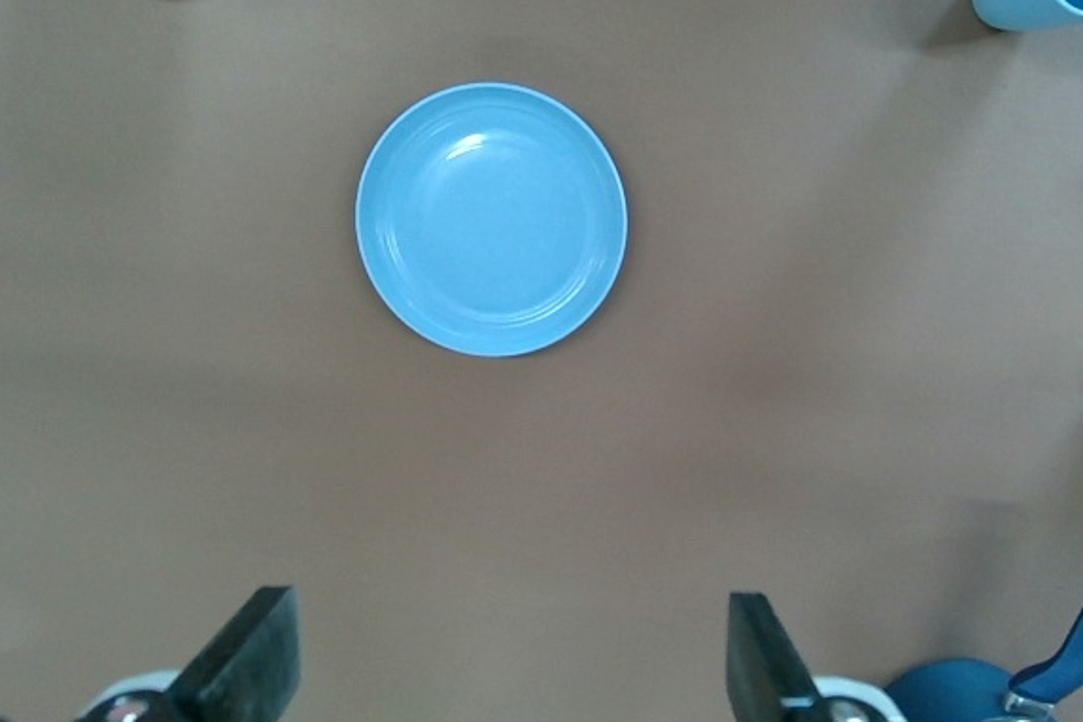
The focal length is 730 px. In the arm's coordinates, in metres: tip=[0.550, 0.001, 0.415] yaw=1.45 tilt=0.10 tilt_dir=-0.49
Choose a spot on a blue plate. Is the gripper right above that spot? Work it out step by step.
Blue plate: pixel (490, 193)
Going straight down, the gripper lands at: (567, 312)
Error right in the picture ≈ -0.056 m
Error up in the picture ≈ 0.088 m
Picture right, in the arm's axes = (cos(yaw), sin(yaw)) = (cos(1.45), sin(1.45)) = (0.121, 0.993)
Picture up, in the arm's axes = (-sin(yaw), cos(yaw)) = (-0.993, 0.121)
Move = error right × picture right + error up × picture up = -0.056 × (0.121, 0.993) + 0.088 × (-0.993, 0.121) = (-0.094, -0.045) m
Goal = tip + move = (0.550, 0.001) + (-0.094, -0.045) = (0.456, -0.044) m
Distance to move = √((-0.094)² + (-0.045)²) = 0.104 m
Lined up (within 0.02 m)? 0.104 ≥ 0.02, so no
